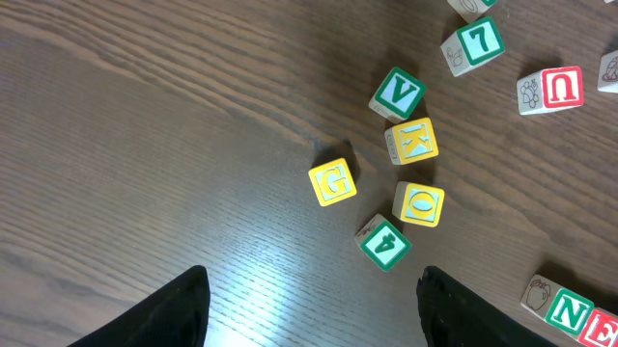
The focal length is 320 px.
Does the green-faced cube at pixel <384, 245> sit on the left-hand side of the gripper in this picture? (yes/no) no
Distance the end effector must still advance to draw even with the green-faced cube at pixel <384, 245>? 121 mm more.
